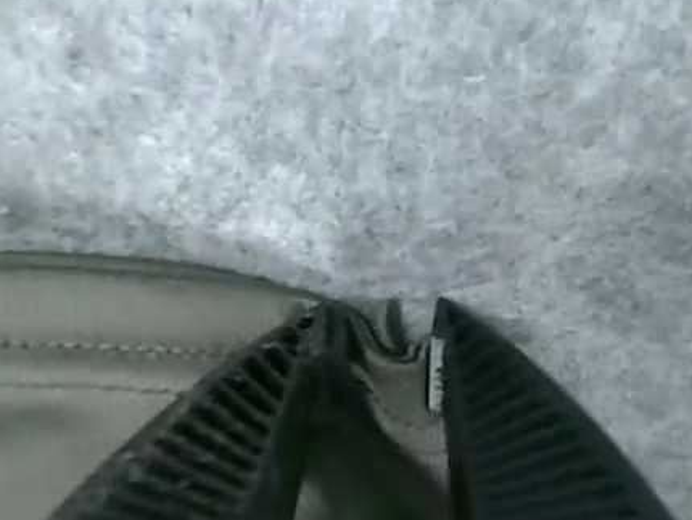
The shirt at (45, 332) is at a depth of 12.8 cm.
A straight line from pixel (32, 480) to pixel (206, 55) would be 8.3 cm long.
The real-world distance between pixel (659, 86) and the shirt at (45, 332) is approximately 10.6 cm.
